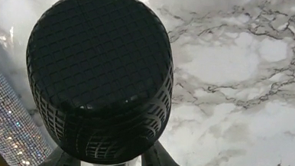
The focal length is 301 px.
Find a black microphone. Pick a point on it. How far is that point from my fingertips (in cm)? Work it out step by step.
Where the fingertips would meet: pixel (112, 144), depth ≈ 14.9 cm
Black microphone: pixel (100, 65), depth ≈ 8.5 cm
Forward = object depth - fingertip depth = 8.5 - 14.9 = -6.4 cm
Right of the fingertips ≈ -0.1 cm
Down from the fingertips ≈ -3.1 cm
Total distance = sqrt(forward^2 + right^2 + down^2) = sqrt((-6.4)^2 + (-0.1)^2 + (-3.1)^2) = 7.1 cm
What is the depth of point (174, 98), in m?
0.30
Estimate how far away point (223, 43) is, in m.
0.29
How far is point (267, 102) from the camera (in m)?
0.32
